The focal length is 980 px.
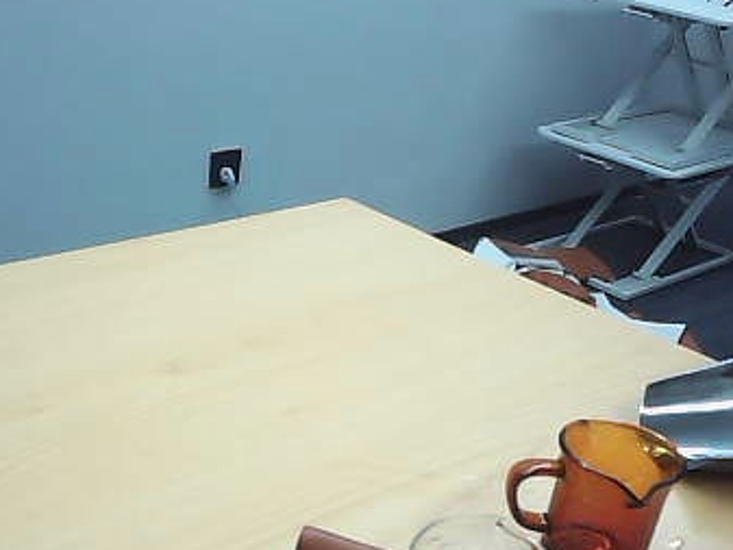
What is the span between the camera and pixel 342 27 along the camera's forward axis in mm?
2338

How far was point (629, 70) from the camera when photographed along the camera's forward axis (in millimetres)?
3204

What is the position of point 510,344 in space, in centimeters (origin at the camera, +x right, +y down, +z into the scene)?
(10.2, 5.0, 70.2)

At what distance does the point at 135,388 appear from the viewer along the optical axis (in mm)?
577

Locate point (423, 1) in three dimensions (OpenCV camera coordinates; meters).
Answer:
(0.135, -0.660, 2.486)

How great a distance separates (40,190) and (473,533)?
1.67 meters

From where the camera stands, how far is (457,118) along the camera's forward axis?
2.75m

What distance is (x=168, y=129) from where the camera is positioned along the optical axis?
2108mm

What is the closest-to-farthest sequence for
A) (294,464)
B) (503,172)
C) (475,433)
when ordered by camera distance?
(294,464)
(475,433)
(503,172)

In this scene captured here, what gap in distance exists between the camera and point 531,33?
280.8 cm

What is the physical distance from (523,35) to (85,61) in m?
1.32

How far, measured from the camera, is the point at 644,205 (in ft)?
10.63

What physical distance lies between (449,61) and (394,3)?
0.27 metres

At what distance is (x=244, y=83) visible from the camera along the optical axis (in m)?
2.21

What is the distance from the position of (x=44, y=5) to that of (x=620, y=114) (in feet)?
5.64

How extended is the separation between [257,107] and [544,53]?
3.309 feet

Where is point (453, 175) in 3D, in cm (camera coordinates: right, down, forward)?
(24.4, -27.9, 283.5)

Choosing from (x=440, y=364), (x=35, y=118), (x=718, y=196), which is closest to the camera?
(x=440, y=364)

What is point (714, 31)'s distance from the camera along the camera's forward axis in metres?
2.83

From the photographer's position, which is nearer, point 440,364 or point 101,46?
point 440,364

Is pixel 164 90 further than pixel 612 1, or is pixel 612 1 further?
pixel 612 1

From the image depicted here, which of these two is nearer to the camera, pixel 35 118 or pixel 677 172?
pixel 35 118

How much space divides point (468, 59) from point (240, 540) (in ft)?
7.71
